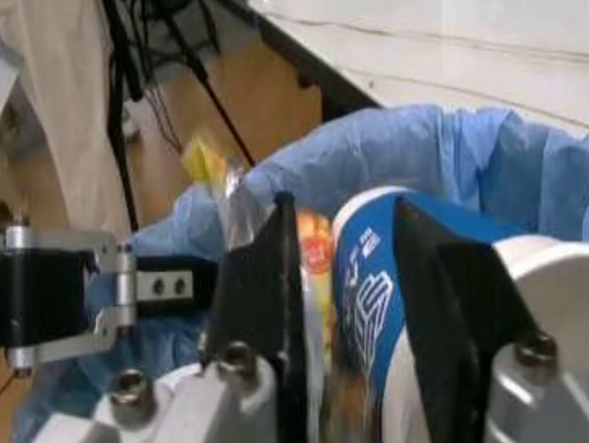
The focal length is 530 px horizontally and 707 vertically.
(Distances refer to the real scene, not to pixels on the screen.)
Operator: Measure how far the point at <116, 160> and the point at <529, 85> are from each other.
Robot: 1.11 meters
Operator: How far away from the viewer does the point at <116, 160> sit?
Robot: 1.35 meters
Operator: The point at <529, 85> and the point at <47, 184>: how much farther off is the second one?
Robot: 2.01 meters
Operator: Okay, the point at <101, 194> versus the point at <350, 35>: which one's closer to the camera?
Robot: the point at <350, 35>
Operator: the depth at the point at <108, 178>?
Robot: 1.33 meters
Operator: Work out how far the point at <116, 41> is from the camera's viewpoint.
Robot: 1.37 meters
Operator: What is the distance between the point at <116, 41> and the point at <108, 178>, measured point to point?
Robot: 0.27 meters
